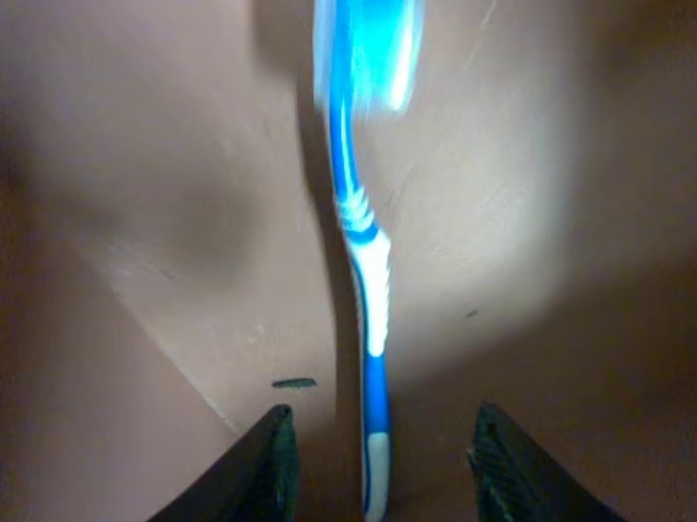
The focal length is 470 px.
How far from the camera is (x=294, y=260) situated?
0.149 m

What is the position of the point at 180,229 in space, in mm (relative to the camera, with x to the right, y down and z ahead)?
(-49, -9, 145)

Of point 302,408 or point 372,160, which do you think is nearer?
point 372,160

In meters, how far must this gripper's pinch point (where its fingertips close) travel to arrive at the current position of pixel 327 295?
0.065

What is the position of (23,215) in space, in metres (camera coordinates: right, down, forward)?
(-0.087, -0.012, 0.134)

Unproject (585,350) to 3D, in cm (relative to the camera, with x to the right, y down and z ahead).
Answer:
(8.5, 3.2, 16.1)

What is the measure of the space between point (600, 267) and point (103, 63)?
15.7 cm

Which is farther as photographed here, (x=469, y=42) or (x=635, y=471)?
(x=635, y=471)

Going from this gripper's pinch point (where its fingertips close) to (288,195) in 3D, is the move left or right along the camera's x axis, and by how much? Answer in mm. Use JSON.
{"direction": "left", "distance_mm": 25}

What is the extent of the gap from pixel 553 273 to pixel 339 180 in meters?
0.077

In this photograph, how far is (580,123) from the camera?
0.131m

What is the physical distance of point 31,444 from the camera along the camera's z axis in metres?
0.103

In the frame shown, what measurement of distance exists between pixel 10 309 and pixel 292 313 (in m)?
0.073

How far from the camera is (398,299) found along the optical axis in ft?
0.506

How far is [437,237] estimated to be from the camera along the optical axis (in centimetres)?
14.5

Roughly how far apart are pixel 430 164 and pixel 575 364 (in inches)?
3.62

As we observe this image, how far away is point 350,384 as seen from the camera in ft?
0.547

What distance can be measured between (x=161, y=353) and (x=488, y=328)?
0.109 m

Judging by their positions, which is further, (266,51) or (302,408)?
(302,408)

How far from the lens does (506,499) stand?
70mm

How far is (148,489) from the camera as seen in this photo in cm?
12.4

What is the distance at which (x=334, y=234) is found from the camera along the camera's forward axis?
146 millimetres

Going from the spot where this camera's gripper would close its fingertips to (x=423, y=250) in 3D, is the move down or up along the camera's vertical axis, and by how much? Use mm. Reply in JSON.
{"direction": "up", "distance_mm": 37}

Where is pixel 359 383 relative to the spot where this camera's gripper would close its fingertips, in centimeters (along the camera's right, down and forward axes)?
(-0.3, 0.9, 7.2)

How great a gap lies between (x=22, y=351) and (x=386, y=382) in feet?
0.344
